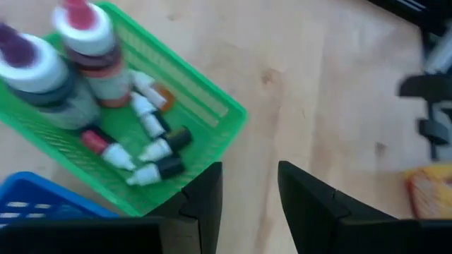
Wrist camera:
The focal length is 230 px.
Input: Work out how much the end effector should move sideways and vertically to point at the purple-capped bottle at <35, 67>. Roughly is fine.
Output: 11 centimeters to the left, 5 centimeters up
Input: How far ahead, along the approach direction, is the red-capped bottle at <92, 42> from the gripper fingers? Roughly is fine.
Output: approximately 4 centimeters
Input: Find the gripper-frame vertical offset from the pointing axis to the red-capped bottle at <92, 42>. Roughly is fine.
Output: 6 centimeters up
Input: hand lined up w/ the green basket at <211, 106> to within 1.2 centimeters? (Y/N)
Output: N
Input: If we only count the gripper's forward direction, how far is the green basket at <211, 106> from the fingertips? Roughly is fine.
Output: approximately 10 centimeters
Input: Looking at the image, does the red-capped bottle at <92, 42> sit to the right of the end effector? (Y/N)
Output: N
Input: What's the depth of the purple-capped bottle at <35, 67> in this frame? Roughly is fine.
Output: approximately 11 centimeters
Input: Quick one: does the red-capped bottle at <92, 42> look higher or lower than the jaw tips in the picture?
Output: higher
